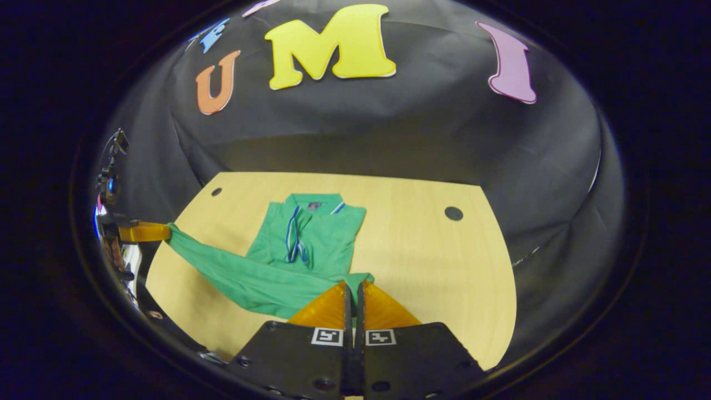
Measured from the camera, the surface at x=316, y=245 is 15.0 in away.
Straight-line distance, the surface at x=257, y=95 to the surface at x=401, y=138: 17.8 in.
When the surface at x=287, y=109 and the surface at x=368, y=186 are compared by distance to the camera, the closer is the surface at x=287, y=109.
